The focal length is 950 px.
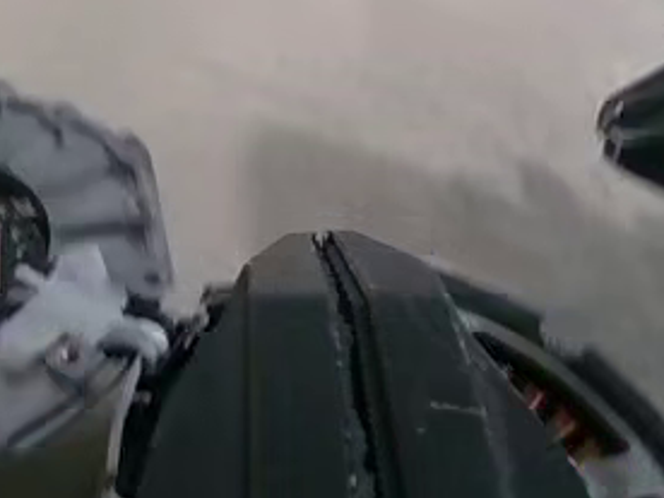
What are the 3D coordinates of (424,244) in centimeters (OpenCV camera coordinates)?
(1.9, -0.1, 20.4)

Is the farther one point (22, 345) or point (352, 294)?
point (22, 345)

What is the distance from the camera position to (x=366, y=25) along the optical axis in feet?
0.856

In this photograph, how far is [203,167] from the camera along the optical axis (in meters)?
0.192

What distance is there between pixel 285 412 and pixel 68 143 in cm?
8.5

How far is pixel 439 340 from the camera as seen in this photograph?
7.3cm

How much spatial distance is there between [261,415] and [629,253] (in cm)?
18.3

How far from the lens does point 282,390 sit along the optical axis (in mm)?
67

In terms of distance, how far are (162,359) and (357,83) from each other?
141mm

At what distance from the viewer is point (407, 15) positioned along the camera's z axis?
276 mm

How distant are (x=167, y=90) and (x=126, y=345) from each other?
108 millimetres

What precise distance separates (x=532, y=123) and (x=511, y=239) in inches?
2.09

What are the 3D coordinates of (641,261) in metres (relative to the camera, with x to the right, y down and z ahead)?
(0.072, 0.003, 0.231)

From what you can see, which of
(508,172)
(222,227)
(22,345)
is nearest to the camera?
(22,345)

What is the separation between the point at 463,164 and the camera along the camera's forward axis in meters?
0.230

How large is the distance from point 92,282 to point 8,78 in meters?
0.088

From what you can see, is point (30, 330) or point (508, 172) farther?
point (508, 172)

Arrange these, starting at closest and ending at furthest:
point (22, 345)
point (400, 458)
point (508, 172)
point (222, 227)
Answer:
1. point (400, 458)
2. point (22, 345)
3. point (222, 227)
4. point (508, 172)

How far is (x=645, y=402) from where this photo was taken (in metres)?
0.143

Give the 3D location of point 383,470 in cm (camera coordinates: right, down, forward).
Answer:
(0.3, 1.4, 6.3)

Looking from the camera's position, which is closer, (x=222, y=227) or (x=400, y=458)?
(x=400, y=458)

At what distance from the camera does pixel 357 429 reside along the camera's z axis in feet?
0.215

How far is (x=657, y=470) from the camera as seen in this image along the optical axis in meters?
0.133
